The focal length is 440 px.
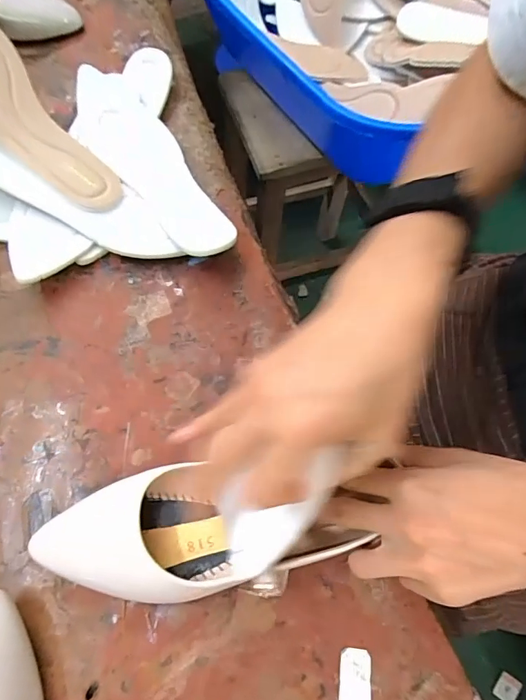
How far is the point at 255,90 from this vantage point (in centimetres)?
81.6

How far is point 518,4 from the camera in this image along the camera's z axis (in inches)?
9.98

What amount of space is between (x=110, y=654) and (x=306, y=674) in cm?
13.7

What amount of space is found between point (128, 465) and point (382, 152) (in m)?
0.495

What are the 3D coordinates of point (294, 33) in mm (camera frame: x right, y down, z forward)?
(51, -564, 876)

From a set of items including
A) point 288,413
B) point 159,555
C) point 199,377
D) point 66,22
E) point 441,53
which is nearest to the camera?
point 288,413

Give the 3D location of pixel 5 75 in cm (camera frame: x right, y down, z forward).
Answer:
(-24.3, -25.5, 42.3)

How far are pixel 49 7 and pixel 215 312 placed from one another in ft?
1.495

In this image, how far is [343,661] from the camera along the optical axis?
11.12 inches

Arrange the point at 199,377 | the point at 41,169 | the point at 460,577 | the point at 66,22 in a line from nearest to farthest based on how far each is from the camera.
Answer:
1. the point at 460,577
2. the point at 199,377
3. the point at 41,169
4. the point at 66,22

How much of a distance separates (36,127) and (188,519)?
0.393 m

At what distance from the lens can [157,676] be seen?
26.8 cm

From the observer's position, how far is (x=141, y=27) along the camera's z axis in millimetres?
562

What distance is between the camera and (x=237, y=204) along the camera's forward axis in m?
0.459

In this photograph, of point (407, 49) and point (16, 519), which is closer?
point (16, 519)

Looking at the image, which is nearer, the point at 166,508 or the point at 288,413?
the point at 288,413

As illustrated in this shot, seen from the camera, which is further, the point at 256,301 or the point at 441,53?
the point at 441,53

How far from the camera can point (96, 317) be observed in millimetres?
388

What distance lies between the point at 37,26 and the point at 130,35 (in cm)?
11.4

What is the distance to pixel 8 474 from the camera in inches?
12.87

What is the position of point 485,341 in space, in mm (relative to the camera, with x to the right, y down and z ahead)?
(177, -4, 373)

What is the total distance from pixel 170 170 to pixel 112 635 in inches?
16.46

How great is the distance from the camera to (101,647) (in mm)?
275
